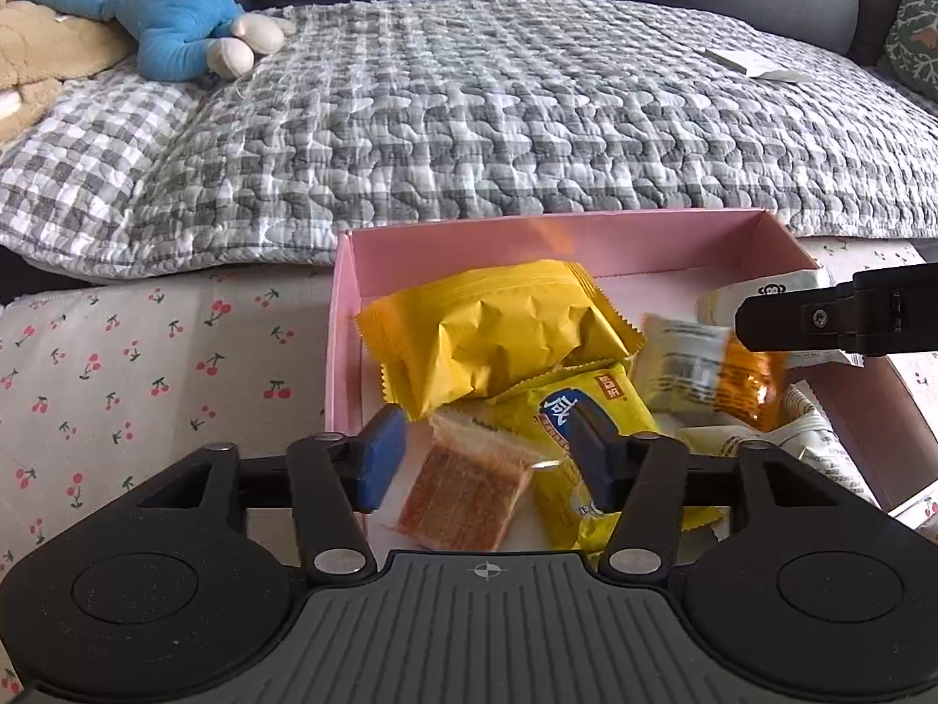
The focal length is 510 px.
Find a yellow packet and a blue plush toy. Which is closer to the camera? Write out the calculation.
Yellow packet: at (482, 330), depth ≈ 20.4 cm
Blue plush toy: at (190, 28), depth ≈ 42.6 cm
Depths: 20.4 < 42.6
Closer: yellow packet
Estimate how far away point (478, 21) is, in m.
0.529
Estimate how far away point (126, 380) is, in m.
0.216
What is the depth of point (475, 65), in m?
0.379
